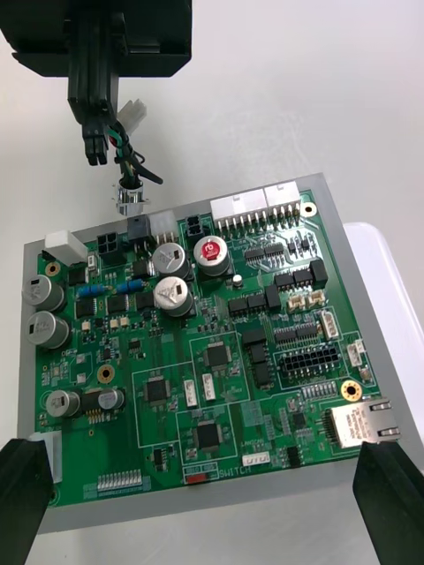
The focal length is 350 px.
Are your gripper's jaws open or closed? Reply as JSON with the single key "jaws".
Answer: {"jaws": "open"}
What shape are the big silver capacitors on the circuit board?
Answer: They are cylinders with round, flat tops.
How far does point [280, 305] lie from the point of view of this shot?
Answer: 17.2 cm.
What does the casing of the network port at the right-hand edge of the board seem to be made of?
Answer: It seems to be made of shiny, silvery metal.
